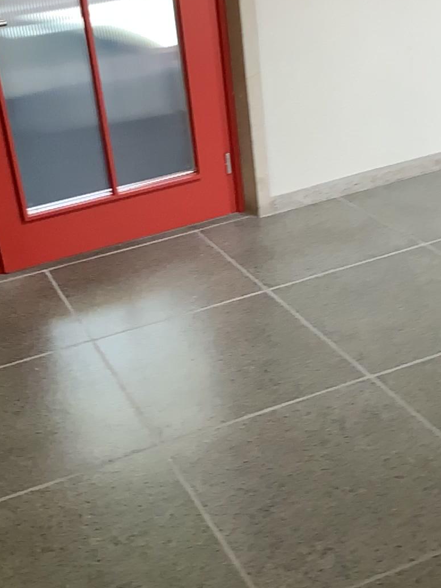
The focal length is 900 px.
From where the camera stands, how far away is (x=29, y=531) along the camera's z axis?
7.40 ft

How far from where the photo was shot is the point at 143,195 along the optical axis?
3.80 meters

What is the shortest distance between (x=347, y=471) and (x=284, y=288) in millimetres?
1071

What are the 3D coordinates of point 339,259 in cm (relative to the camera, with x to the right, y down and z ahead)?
(46, -14, 349)

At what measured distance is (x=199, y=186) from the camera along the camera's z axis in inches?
153

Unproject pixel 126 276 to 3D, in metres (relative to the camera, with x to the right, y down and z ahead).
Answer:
(-0.37, -0.07, 3.54)

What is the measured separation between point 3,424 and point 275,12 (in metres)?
2.02

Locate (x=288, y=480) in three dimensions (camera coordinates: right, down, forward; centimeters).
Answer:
(17, 48, 235)

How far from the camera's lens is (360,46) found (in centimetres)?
389

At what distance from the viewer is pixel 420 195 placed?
3991 mm

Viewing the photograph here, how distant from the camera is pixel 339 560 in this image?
6.82 feet

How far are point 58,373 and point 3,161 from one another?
3.33 feet

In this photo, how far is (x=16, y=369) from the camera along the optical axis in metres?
2.97

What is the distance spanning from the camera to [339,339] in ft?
9.71

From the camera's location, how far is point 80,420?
105 inches
